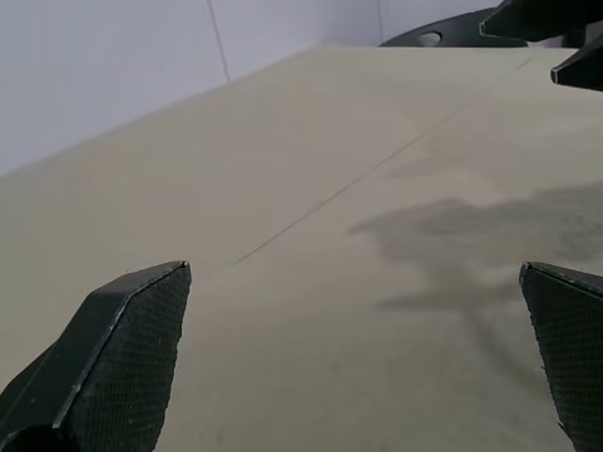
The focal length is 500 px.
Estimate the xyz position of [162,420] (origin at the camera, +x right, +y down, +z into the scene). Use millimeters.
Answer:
(-25, 35, 89)

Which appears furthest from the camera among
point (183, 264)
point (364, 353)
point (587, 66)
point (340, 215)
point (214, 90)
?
point (214, 90)

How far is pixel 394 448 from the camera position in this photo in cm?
18.2

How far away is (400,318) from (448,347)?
0.029 metres

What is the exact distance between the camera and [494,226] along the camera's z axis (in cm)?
29.1

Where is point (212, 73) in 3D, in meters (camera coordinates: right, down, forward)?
(-0.129, -0.222, 0.721)

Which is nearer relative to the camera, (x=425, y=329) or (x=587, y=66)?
(x=587, y=66)

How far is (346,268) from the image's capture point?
28.3 cm

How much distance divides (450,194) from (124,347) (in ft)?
0.962

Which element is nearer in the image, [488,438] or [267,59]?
[488,438]

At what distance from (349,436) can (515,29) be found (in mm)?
200

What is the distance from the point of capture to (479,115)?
17.65 inches

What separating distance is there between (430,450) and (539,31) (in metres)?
0.196

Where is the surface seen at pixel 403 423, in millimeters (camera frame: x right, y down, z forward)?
(40, 78, 190)

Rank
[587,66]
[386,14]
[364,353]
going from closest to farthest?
[587,66], [364,353], [386,14]

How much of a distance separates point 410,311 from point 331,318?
40mm

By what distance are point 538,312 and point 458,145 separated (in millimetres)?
325

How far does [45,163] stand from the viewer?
1.901ft

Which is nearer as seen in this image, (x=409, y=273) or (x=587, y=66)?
(x=587, y=66)

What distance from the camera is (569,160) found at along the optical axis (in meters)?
0.343

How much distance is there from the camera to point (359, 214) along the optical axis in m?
0.334

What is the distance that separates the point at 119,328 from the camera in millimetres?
71

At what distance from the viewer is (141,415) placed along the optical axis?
0.078 m
